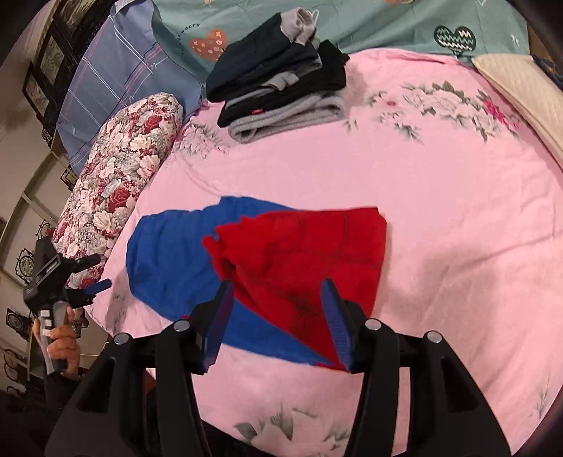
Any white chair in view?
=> no
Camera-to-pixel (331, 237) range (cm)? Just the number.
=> 20.7
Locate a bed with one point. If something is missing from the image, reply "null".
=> (457, 218)
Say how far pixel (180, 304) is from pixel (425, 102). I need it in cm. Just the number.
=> 53.4
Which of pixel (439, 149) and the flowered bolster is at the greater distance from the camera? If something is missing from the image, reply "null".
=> flowered bolster
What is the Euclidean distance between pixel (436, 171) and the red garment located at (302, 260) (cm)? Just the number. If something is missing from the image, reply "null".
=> 21.8
